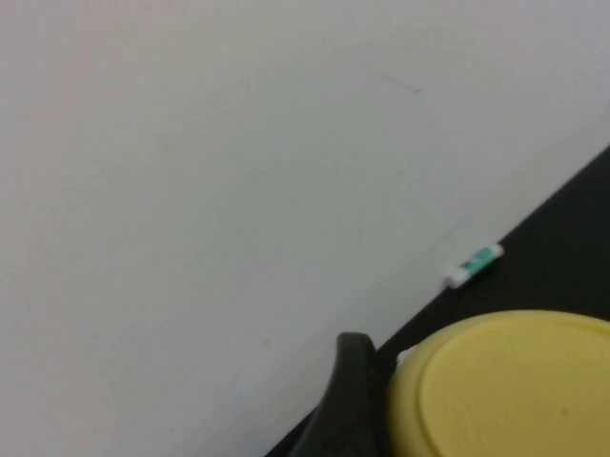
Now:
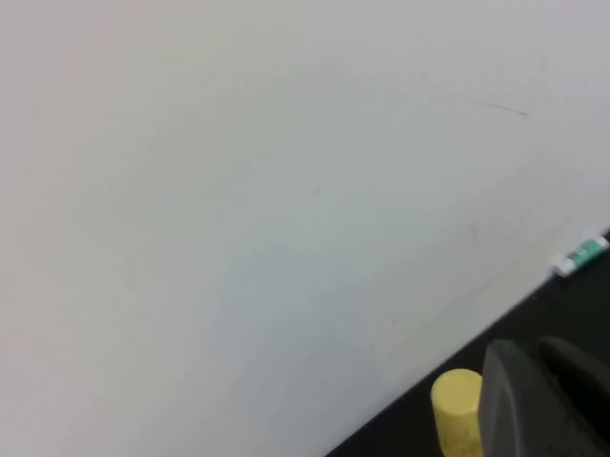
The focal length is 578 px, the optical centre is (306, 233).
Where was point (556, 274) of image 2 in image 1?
[448, 286]
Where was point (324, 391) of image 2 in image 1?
[181, 436]
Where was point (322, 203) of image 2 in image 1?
[166, 168]
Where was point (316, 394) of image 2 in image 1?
[170, 441]
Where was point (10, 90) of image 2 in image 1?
out of view
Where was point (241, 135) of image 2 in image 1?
[42, 55]
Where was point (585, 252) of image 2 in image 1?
[479, 260]
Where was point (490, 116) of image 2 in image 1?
[367, 85]
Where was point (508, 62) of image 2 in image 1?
[382, 22]
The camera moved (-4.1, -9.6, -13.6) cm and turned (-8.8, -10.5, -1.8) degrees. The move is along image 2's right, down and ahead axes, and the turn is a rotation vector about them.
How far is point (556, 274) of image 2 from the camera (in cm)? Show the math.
Match in image 1: (448, 286)
Lens distortion: small
With the camera's turn undone = (448, 286) rotated by (8.8, 10.5, 1.8) degrees = (566, 204)
Disparity in y = 204 - 274 = -70 px
Pixels from centre = 204 - 233 = -29 px
Depth = (focal length * move down - pixels from centre * move ahead) / disparity = (578 * (-9.6) - (-29) * (-13.6)) / (-70) = (-5548.8 - 394.4) / (-70) = -5943.2 / (-70) = 84.9 cm
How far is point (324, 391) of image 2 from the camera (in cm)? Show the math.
Match in image 1: (181, 436)
Lens distortion: small
With the camera's turn undone = (181, 436) rotated by (8.8, 10.5, 1.8) degrees = (287, 335)
Disparity in y = 335 - 391 = -56 px
Pixels from centre = 335 - 233 = 102 px
Depth = (focal length * move down - pixels from centre * move ahead) / disparity = (578 * (-9.6) - 102 * (-13.6)) / (-56) = (-5548.8 - (-1387.2)) / (-56) = -4161.6 / (-56) = 74.3 cm
